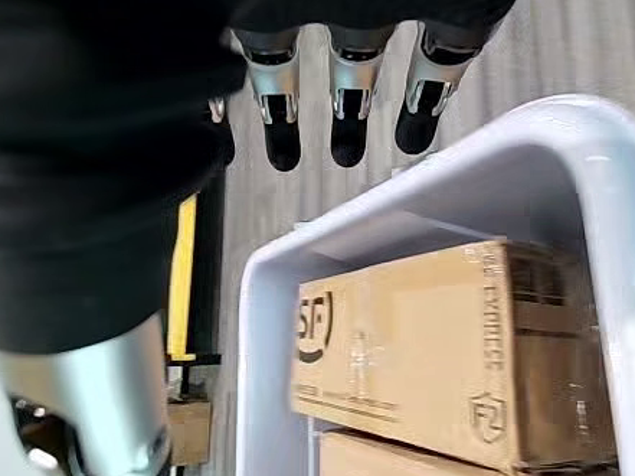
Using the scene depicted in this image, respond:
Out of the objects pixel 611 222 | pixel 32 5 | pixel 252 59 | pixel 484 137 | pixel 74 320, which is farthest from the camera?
pixel 484 137

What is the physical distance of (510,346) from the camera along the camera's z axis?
26.2 centimetres

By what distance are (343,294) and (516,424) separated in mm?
188

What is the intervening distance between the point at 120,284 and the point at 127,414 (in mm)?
30

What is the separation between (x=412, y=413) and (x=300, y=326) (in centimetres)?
17.3

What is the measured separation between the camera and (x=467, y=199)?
27.5 centimetres

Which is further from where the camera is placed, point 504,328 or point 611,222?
point 504,328

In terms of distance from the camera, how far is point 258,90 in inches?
5.95

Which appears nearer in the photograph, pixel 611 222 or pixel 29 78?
pixel 29 78

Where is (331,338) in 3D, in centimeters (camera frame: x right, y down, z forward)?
(1.3, 9.3, 42.0)

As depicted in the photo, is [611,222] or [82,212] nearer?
[82,212]

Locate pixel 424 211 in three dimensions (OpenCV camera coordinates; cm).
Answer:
(7.1, -1.8, 30.2)

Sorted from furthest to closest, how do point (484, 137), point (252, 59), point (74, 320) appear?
point (484, 137)
point (252, 59)
point (74, 320)

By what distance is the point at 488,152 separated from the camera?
0.233 m

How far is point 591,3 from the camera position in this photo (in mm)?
679

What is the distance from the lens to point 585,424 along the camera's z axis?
0.867 feet

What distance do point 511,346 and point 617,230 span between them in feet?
0.370

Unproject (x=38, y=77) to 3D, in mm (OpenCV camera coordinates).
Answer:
(-28, -16, 46)

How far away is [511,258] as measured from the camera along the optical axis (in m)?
0.274

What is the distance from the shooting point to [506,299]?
268mm

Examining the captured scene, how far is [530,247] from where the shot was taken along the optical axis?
0.911 feet

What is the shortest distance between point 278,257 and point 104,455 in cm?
37.6

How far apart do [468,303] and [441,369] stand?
5.0 cm
